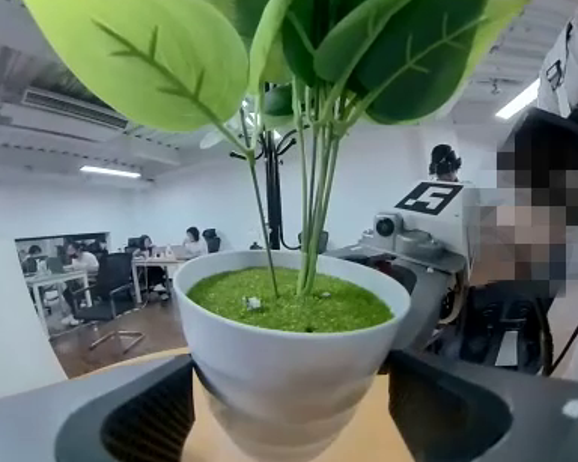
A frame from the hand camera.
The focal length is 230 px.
Check whether the distance from the camera to pixel (x=170, y=274) is below 5.7 m.
(A) No
(B) Yes
B
How far apart, point to point, are pixel (x=170, y=274) and pixel (x=277, y=151)?
(A) 4.37 m
(B) 7.72 m
(C) 13.65 m
(D) 24.12 m
A
I want to know how far pixel (x=348, y=238) is from the camera.
(A) 7.51 m
(B) 3.86 m
(C) 1.98 m
(D) 14.63 m
B
